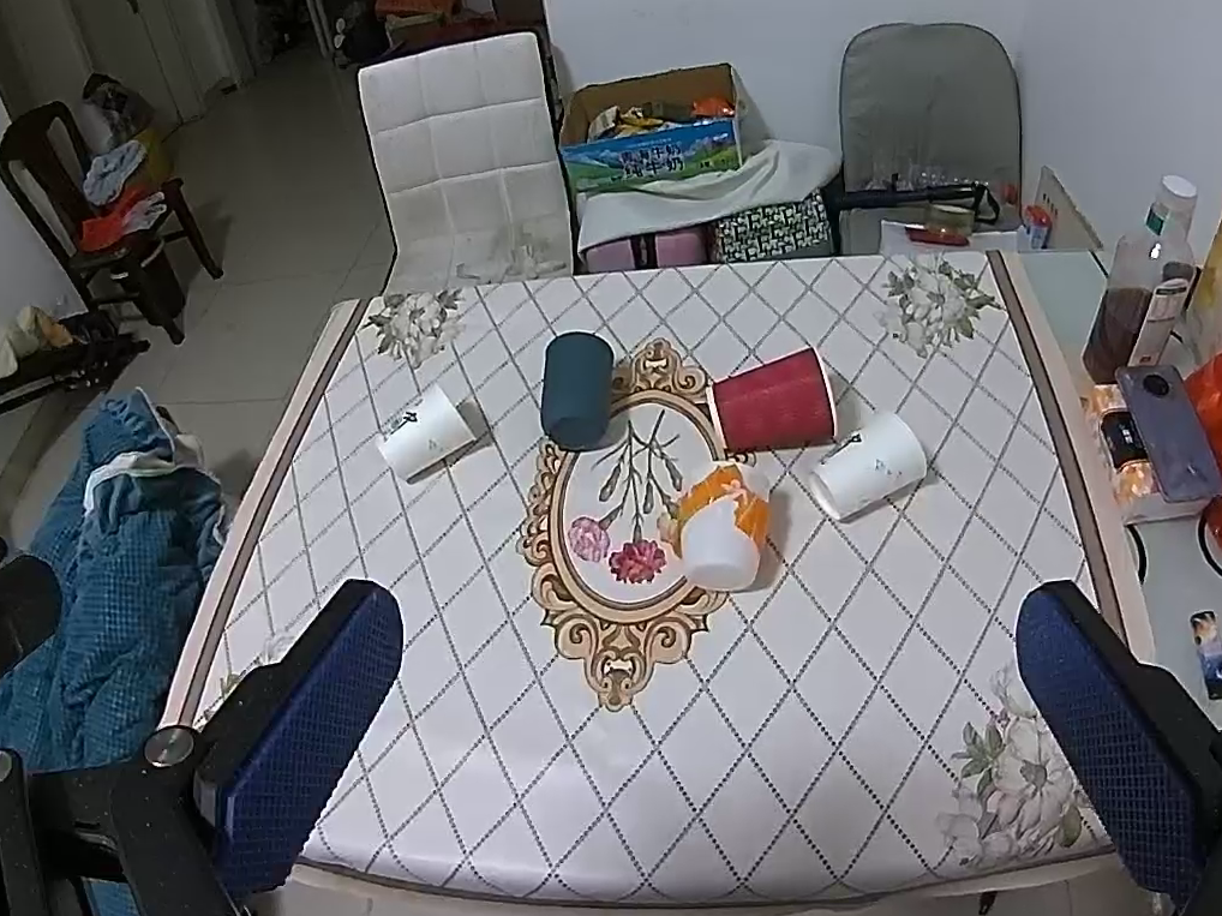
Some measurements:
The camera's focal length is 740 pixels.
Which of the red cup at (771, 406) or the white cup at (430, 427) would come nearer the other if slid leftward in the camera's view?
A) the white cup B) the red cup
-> B)
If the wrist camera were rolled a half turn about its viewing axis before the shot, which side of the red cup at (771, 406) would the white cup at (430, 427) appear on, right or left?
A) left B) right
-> B)
